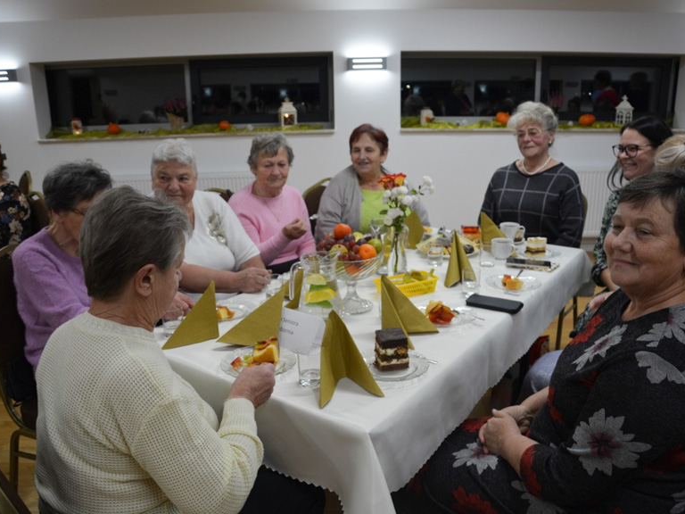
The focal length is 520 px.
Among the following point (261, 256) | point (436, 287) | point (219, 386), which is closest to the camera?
point (219, 386)

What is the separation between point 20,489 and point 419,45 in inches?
187

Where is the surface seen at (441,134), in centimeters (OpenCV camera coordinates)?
(103, -128, 540)

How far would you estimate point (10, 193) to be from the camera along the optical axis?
303cm

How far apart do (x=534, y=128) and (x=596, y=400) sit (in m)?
2.27

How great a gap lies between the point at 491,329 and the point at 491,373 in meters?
0.14

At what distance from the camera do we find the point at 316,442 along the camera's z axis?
3.84 ft

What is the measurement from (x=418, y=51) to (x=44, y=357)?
500 cm

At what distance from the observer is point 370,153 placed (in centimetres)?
311

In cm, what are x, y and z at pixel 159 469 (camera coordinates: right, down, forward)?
(-32, 37, 92)

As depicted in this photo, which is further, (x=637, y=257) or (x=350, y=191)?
(x=350, y=191)

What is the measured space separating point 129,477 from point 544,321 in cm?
163

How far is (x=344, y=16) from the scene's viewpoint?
511 cm

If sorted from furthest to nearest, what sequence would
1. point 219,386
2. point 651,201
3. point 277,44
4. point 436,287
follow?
1. point 277,44
2. point 436,287
3. point 219,386
4. point 651,201

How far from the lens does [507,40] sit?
16.9ft

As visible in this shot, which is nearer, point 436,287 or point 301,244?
point 436,287

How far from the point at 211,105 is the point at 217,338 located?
461cm

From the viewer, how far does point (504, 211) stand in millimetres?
3113

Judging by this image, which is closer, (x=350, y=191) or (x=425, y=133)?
(x=350, y=191)

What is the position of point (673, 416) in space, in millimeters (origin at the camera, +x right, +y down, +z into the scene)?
(611, 294, 942)

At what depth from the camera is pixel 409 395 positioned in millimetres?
1213

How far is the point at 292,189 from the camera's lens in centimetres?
311

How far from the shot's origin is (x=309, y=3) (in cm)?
494
